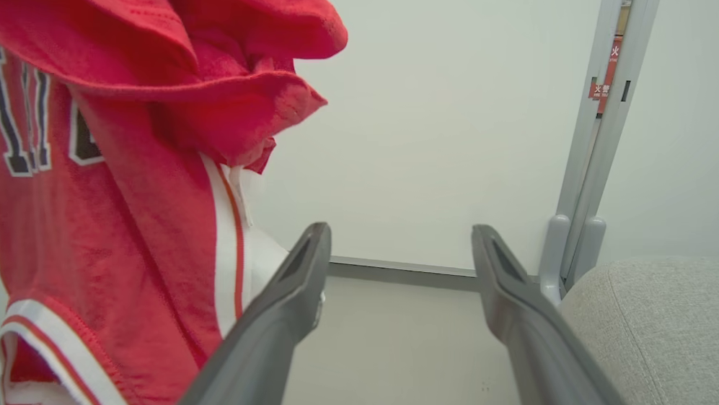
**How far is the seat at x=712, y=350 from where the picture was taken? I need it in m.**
0.255 metres, roughly.

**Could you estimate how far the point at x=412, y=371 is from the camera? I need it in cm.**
About 65.2 centimetres from the camera.

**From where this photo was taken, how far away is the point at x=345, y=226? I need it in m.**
Depth: 0.820 metres.

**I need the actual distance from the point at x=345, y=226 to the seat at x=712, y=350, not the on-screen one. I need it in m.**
About 0.652 metres apart.

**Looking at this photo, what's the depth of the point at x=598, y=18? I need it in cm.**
Its depth is about 52.8 centimetres.

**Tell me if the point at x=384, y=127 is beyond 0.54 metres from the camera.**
Yes.

